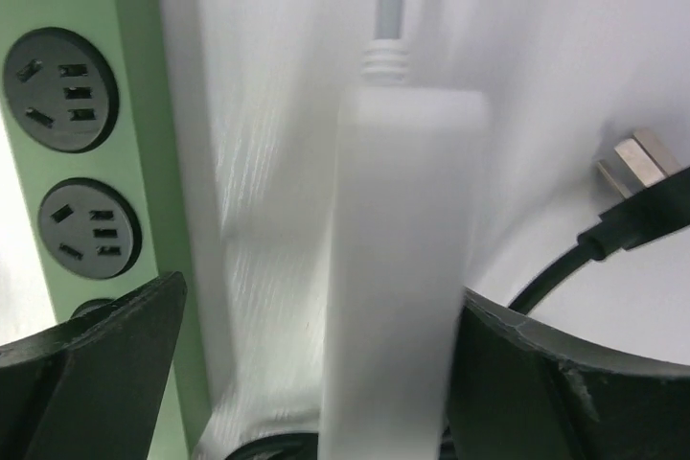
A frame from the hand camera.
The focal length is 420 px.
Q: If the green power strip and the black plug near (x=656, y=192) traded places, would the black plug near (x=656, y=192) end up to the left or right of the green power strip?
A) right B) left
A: B) left
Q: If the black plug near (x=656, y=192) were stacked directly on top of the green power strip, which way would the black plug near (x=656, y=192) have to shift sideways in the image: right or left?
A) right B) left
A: B) left
